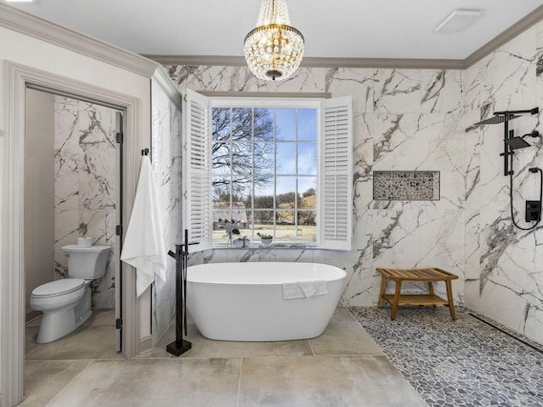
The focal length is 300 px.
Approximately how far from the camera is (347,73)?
3525mm

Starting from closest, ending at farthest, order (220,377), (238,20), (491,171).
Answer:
(220,377) → (238,20) → (491,171)

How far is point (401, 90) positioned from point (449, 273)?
2152 mm

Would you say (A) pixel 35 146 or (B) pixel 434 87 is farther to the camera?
(B) pixel 434 87

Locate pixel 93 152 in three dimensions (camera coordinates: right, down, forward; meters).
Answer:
(-1.99, -0.56, 3.30)

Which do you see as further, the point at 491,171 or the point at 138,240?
the point at 491,171

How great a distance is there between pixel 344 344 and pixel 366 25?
9.55 ft

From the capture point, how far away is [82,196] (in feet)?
10.8

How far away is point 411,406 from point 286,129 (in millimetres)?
3173

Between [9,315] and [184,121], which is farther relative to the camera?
[184,121]

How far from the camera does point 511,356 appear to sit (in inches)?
96.4

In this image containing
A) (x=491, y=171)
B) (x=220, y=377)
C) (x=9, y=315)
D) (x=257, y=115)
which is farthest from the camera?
(x=257, y=115)

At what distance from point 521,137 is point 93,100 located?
3631mm

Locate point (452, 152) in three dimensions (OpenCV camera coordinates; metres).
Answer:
(2.12, -0.60, 3.56)

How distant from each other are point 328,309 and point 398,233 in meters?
1.41

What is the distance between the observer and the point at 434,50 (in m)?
3.29

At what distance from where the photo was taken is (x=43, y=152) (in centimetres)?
311

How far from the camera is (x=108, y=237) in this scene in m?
3.31

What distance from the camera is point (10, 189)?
1766 mm

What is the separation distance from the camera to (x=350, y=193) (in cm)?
337

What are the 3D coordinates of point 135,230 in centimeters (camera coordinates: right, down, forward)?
(-106, 21, 229)

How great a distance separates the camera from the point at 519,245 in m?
2.88

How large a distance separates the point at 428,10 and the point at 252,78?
1.81 m
